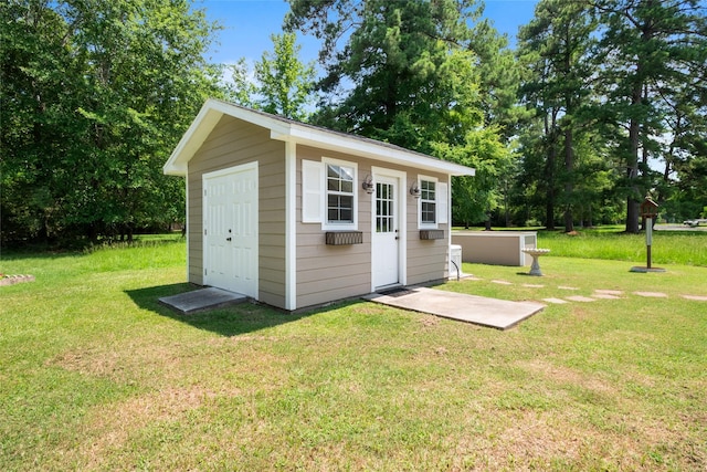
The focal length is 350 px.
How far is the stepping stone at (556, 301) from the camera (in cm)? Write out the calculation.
Edge pixels: (542, 299), (567, 302)
Actual size ≈ 37.5 cm
Apparent size = sqrt((567 - 542)^2 + (302 - 299)^2) = 25 px
Depth = focal length * actual size / apparent size = 350 * 37.5 / 25 = 525.0 cm
